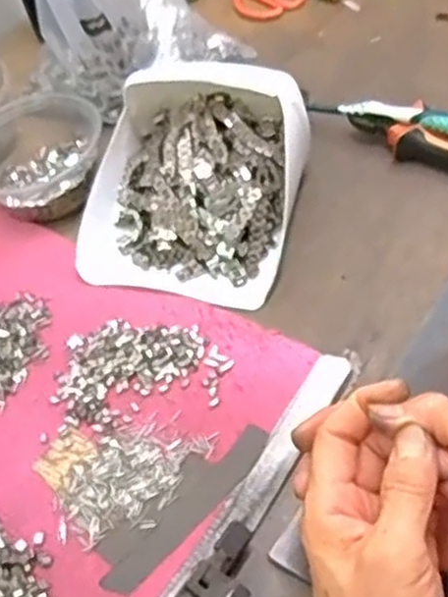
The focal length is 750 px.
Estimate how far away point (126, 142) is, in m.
0.516
